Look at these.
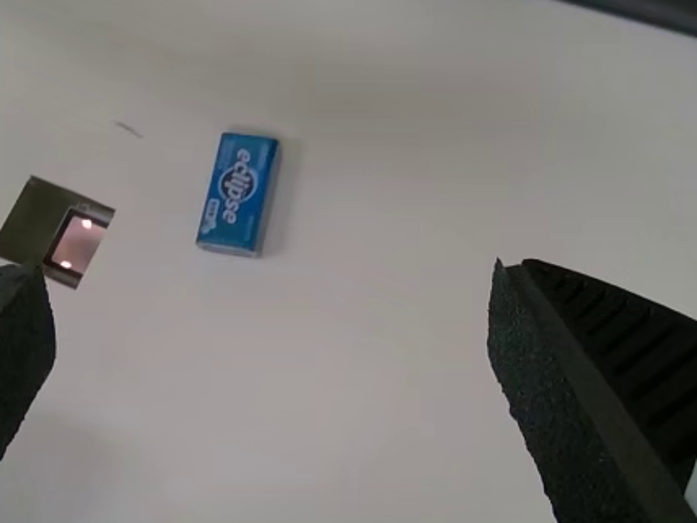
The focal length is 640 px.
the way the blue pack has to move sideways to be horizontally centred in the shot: right.
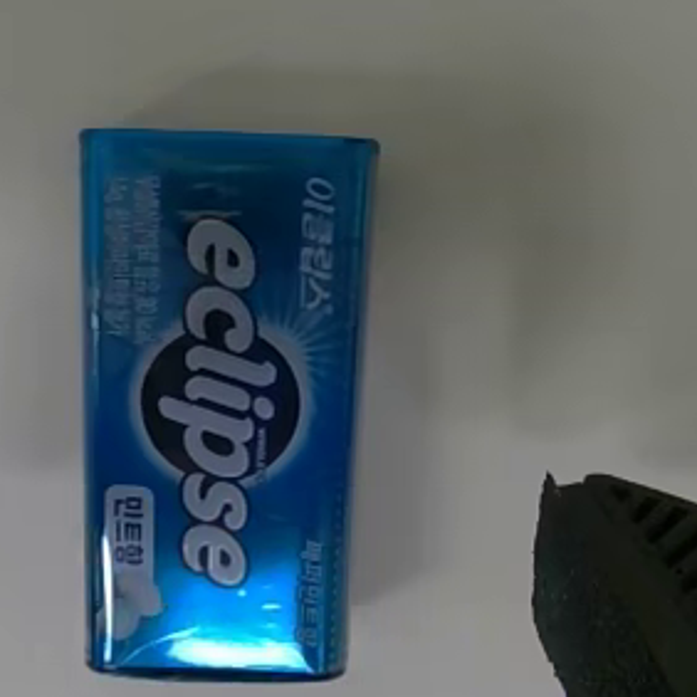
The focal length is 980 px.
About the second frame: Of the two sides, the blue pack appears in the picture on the left.
